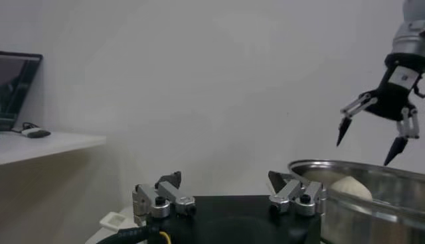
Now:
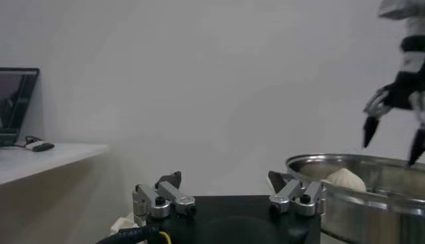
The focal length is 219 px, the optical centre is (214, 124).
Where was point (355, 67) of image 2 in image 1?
[366, 73]
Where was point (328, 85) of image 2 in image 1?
[336, 90]
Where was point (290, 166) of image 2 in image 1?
[293, 169]
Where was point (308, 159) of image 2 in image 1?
[312, 164]
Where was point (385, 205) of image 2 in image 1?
[395, 218]
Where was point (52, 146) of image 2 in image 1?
[48, 133]
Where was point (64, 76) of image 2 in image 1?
[67, 64]
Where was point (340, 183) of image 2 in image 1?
[346, 191]
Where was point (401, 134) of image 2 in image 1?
[410, 146]
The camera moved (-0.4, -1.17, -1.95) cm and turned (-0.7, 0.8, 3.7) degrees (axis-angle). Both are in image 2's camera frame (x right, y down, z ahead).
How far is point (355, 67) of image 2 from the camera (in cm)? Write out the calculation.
Same point in image 1: (366, 73)
Lens distortion: small
Without the rotation = (366, 73) rotated by (0.7, -0.8, -3.7) degrees = (358, 61)
Shift in y = 61 − 67 = -6 px, too small to triangulate
Depth by eye ≈ 64.0 cm
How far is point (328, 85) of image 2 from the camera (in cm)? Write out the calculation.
Same point in image 1: (336, 90)
Lens distortion: small
Without the rotation = (336, 90) rotated by (0.7, -0.8, -3.7) degrees = (330, 80)
Shift in y = 80 − 85 = -5 px, too small to triangulate
Depth by eye ≈ 64.7 cm
